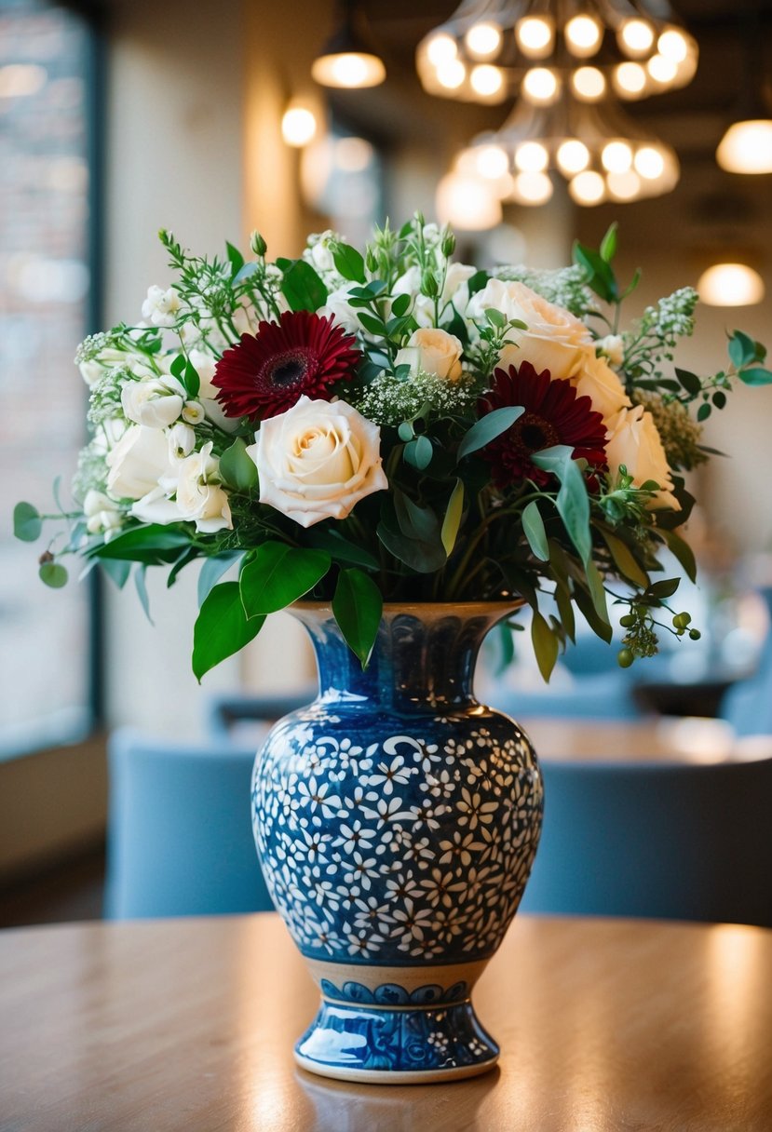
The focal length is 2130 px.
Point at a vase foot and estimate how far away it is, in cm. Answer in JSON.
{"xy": [397, 1044], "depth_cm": 136.9}
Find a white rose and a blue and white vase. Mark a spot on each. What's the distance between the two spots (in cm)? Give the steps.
White rose: pixel (317, 460), depth ≈ 125.5 cm
Blue and white vase: pixel (399, 840), depth ≈ 132.2 cm
Difference in the image plane ≈ 23.8 cm
Depth difference = 132.2 − 125.5 = 6.7 cm
Distance = √(difference in the image plane² + depth difference²) = √(23.8² + 6.7²) = 24.7 cm
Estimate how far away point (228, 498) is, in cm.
130.2
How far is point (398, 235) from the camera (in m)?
1.424
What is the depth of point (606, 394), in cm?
133.8
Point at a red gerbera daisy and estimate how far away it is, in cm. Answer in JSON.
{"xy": [284, 365], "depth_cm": 130.9}
